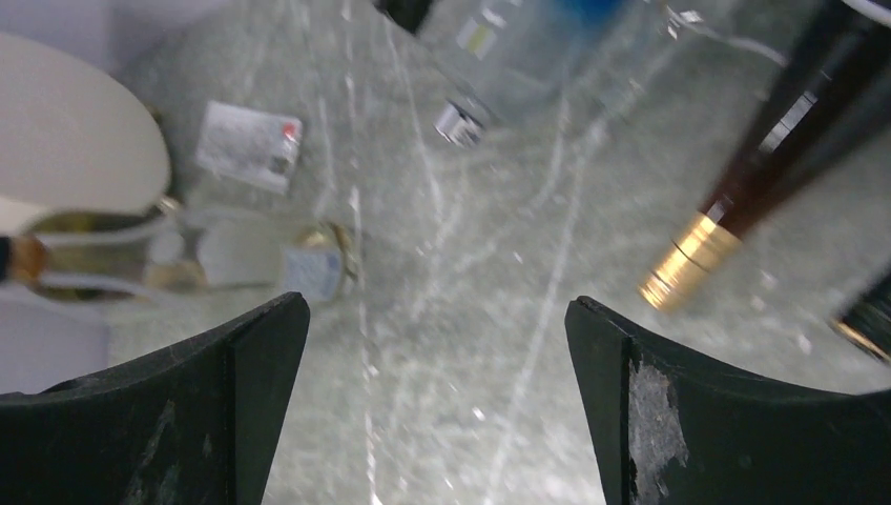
Relative to the gripper, the wine bottle located at (821, 116) is on the right.
Along the camera's viewing axis, the wine bottle located at (821, 116) is 23 centimeters out.
